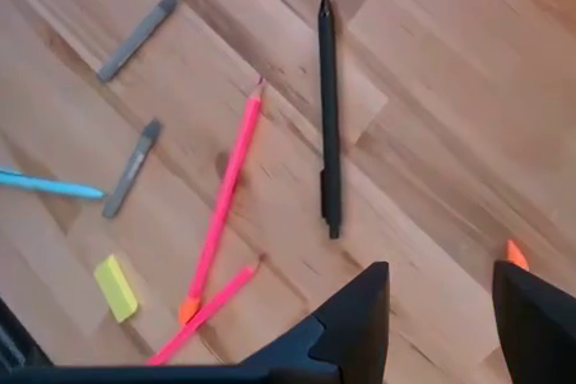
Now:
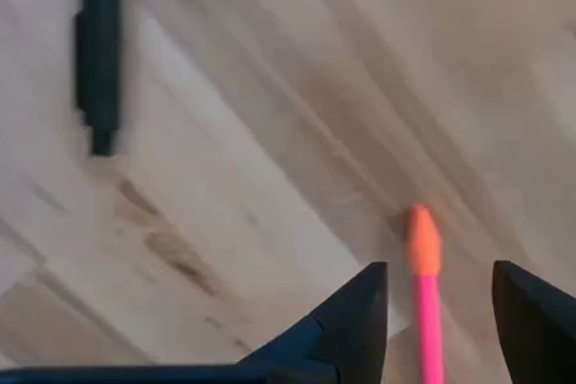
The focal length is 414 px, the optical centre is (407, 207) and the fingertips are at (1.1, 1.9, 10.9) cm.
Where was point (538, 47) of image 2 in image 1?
[565, 128]
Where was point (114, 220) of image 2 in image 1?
[341, 274]
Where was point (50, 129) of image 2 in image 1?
[308, 230]
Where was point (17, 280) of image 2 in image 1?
[295, 315]
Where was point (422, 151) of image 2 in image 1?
[505, 206]
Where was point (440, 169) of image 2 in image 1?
[518, 215]
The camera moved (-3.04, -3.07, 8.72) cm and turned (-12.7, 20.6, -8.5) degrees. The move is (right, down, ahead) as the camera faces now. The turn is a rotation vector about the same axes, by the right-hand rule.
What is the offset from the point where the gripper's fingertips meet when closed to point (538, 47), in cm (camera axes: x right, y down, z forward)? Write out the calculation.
Same point in image 1: (565, 128)
Lens distortion: small
Without the rotation = (565, 128) rotated by (12.7, -20.6, 8.5) degrees = (430, 50)
Shift in x = 430 - 538 = -108 px
Pixels from centre = 430 - 407 = 23 px
Depth = (focal length * move right - pixels from centre * move ahead) / shift = (414 * (-3.04) - 23 * 8.72) / (-108) = (-1258.56 - 200.56) / (-108) = -1459.12 / (-108) = 13.5 cm
Right of the camera = (x - centre x) * depth / focal length = (538 - 407) * 13.5 / 414 = 4.3 cm
Down from the camera = (y - centre y) * depth / focal length = (47 - 207) * 13.5 / 414 = -5.2 cm
Offset = (right, down, depth) - fingertips = (4.3, -5.2, 13.5) - (1.1, 1.9, 10.9) = (3.2, -7.1, 2.6) cm
Between the fingers? no
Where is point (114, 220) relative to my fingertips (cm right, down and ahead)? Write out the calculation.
Same point in image 1: (341, 274)
Lens distortion: small
Without the rotation = (341, 274) rotated by (12.7, -20.6, 8.5) degrees = (169, 160)
Shift in y = 160 - 220 = -60 px
Pixels from centre = 160 - 207 = -47 px
Depth = (focal length * move down - pixels from centre * move ahead) / shift = (414 * (-3.07) - (-47) * 8.72) / (-60) = (-1270.98 - (-409.84)) / (-60) = -861.14 / (-60) = 14.4 cm
Right of the camera: about -10.4 cm
Down from the camera: about 0.4 cm
Offset = (right, down, depth) - fingertips = (-10.4, 0.4, 14.4) - (1.1, 1.9, 10.9) = (-11.5, -1.5, 3.5) cm
Between the fingers? no
